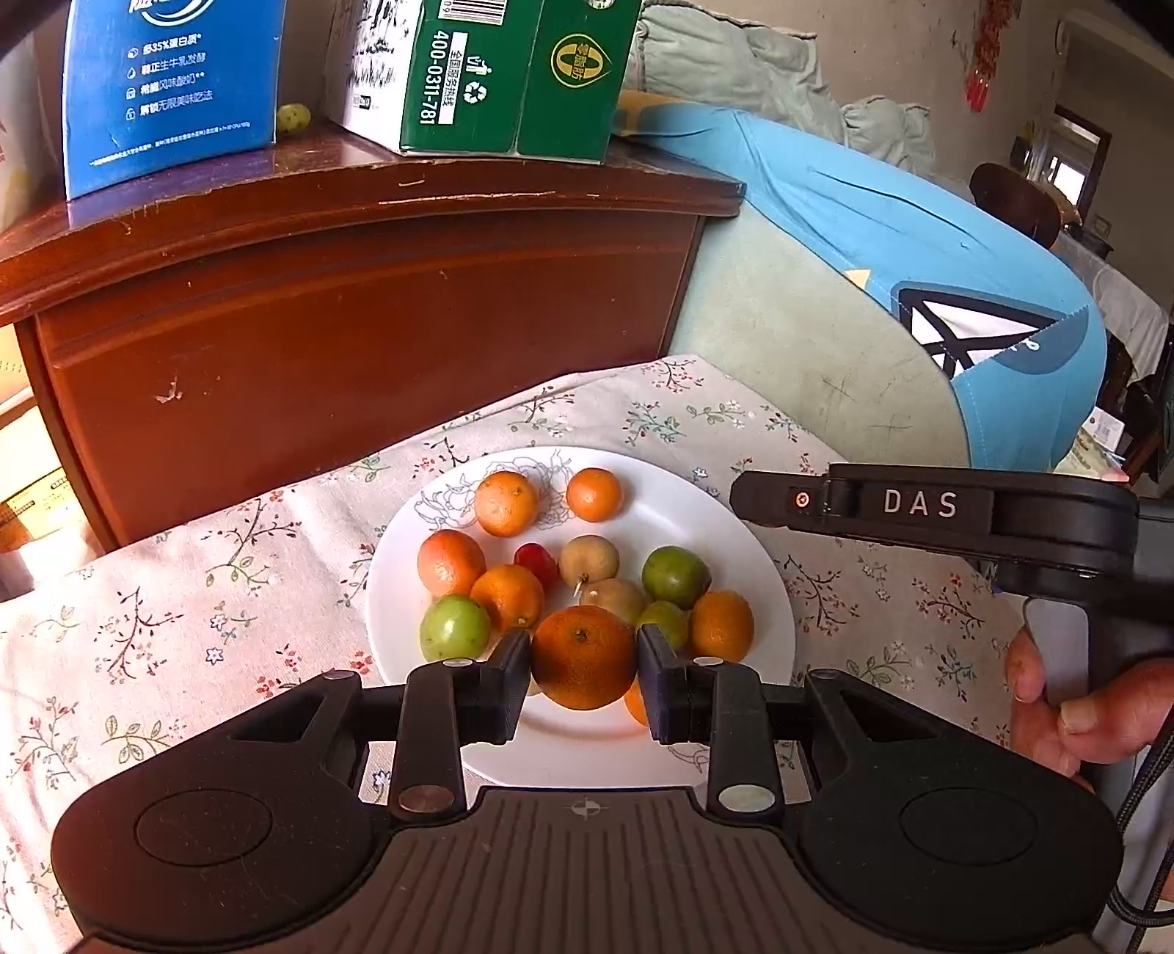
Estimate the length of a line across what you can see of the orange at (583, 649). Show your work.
Real span: about 2.8 cm
Opposite edges: (583, 605), (583, 709)
Span in pixels = 709 - 605 = 104 px
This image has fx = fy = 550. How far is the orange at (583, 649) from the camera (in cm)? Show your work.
Depth = focal length * real span / span in pixels = 550 * 2.8 / 104 = 14.8 cm
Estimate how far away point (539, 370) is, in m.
0.37
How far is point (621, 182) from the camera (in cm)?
28.3
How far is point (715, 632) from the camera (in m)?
0.23
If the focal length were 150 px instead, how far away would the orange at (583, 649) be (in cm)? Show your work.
Depth = focal length * real span / span in pixels = 150 * 2.8 / 104 = 4.0 cm
